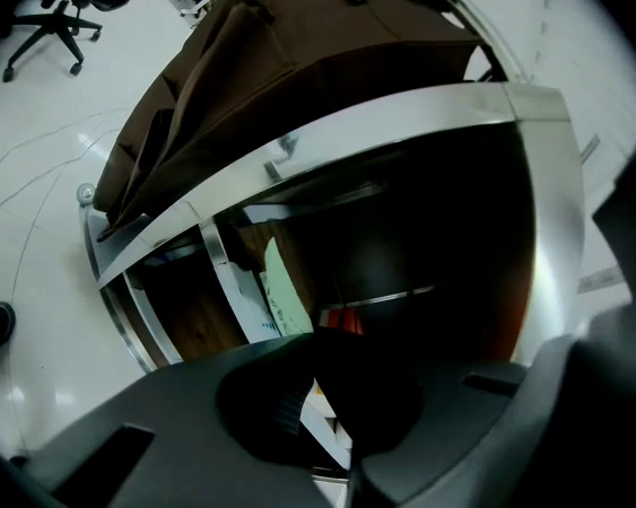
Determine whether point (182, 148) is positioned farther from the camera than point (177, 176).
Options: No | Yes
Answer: No
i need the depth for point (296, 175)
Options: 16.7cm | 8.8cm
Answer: 8.8cm
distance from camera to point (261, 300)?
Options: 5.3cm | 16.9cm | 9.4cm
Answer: 16.9cm
